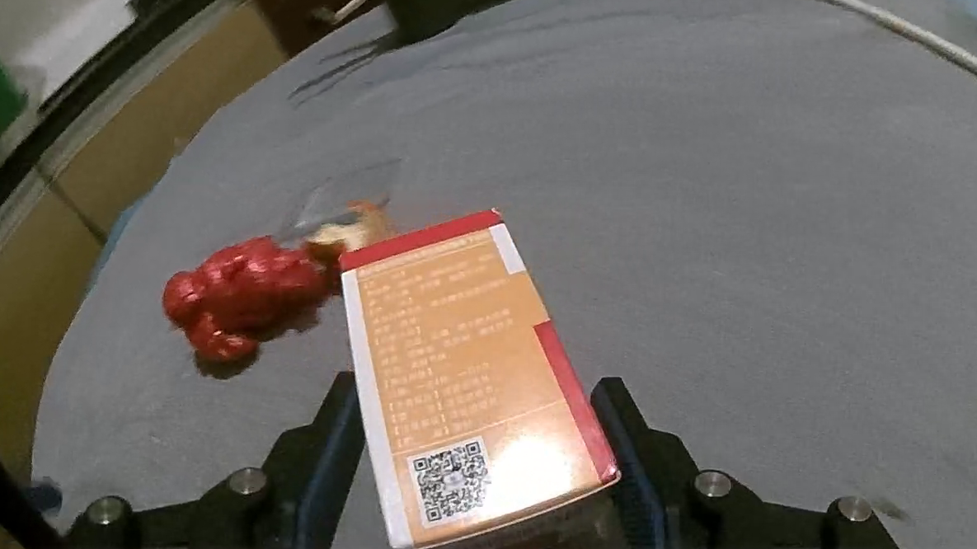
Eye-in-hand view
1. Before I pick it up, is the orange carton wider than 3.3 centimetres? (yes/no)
Yes.
